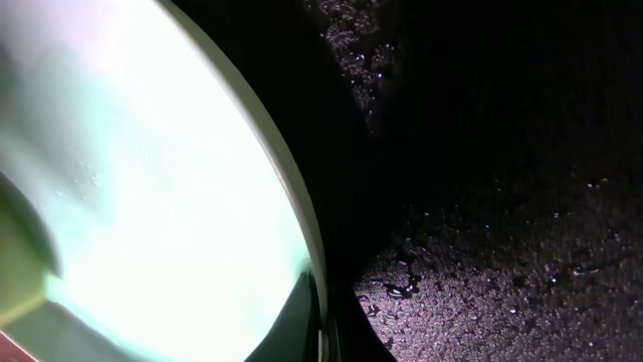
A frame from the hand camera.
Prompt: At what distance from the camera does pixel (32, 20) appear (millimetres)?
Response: 93 mm.

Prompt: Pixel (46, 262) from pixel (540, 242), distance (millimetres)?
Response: 194 mm.

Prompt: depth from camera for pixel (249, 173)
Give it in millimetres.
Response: 87 mm.

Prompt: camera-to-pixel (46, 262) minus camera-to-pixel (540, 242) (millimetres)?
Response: 75 mm.

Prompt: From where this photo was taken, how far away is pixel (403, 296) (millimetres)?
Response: 95 mm.

